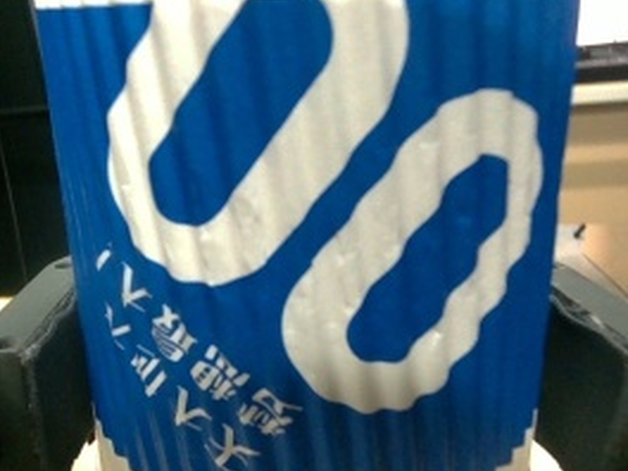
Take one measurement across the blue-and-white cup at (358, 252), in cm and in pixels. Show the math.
Physical span ≈ 5.5 cm
Edges: (72, 252), (550, 252)
Span in pixels = 550 - 72 = 478 px
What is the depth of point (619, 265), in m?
1.79
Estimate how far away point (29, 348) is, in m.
0.07
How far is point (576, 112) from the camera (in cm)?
142.7
